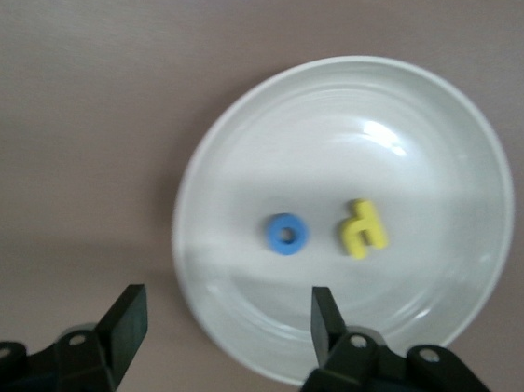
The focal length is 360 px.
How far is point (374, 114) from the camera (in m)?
0.213
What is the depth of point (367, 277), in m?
0.234
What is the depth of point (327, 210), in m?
0.224
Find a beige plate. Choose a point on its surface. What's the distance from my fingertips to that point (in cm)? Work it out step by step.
Where the fingertips would meet: pixel (231, 301), depth ≈ 16.4 cm
Beige plate: pixel (346, 131), depth ≈ 21.6 cm
Forward = object depth - fingertip depth = 21.6 - 16.4 = 5.2 cm
Right of the fingertips ≈ 6.5 cm
Down from the fingertips ≈ -8.3 cm
Distance = √(forward² + right² + down²) = √(5.2² + 6.5² + (-8.3)²) = 11.8 cm
